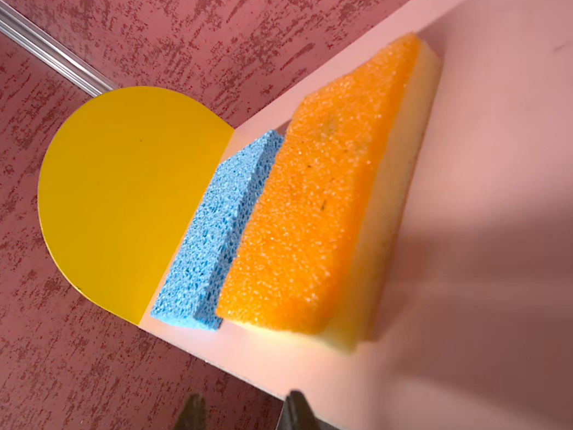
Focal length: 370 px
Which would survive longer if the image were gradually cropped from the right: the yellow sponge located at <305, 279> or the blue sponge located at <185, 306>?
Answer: the blue sponge
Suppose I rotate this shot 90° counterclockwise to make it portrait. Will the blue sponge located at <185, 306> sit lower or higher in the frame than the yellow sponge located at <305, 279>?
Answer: lower
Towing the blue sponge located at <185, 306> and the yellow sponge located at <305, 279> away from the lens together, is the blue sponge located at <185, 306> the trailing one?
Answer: no
